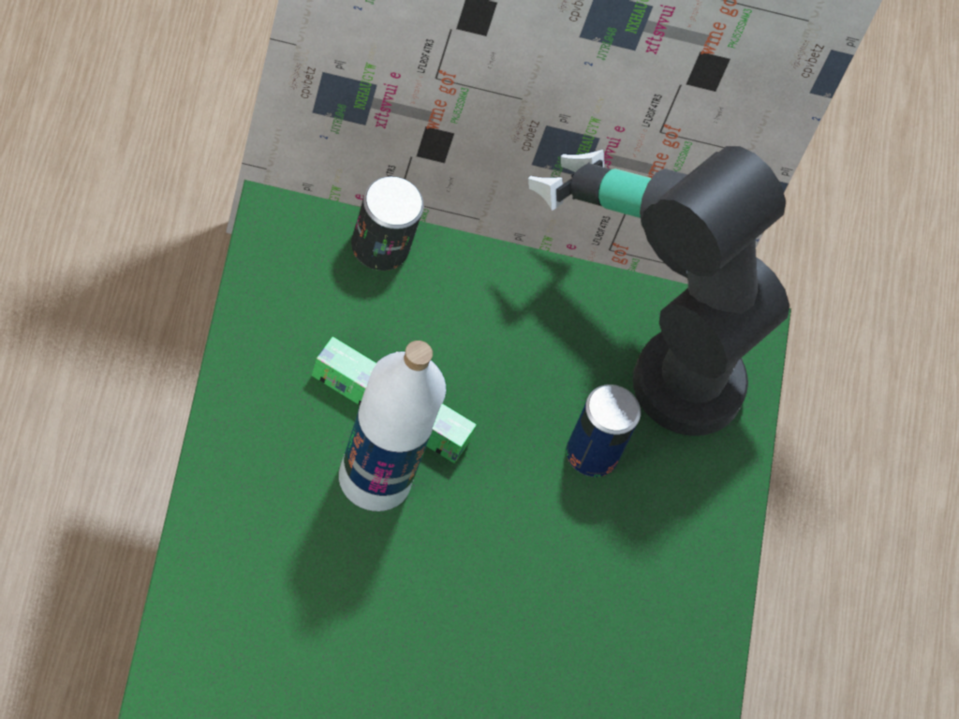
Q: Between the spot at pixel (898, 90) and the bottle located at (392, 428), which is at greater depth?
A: The spot at pixel (898, 90)
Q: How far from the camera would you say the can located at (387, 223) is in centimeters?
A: 383 cm
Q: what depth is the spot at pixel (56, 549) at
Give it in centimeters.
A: 434 cm
